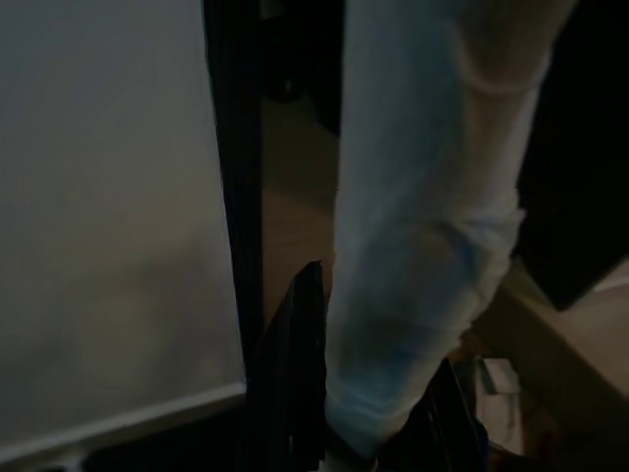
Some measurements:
Question: Is the separation between pixel x=382, y=243 and the camera under 4 cm? Return a boolean.
Answer: false

Question: How distant is pixel x=382, y=243 from pixel x=95, y=284? No need to be exact.
Answer: about 43 cm

Question: Which one's nearer, pixel x=519, y=382 or pixel x=101, y=224?
Answer: pixel x=101, y=224

Question: Need to know how much deeper pixel x=540, y=357 is than pixel x=181, y=206. No need to be exact.
Answer: about 43 cm

Question: how far away is pixel x=95, y=284 from the camera in this shot
No need to be exact.
Answer: about 41 cm

Question: How much distance separates the camera from pixel x=140, y=73? No need to be exact.
Answer: about 28 cm

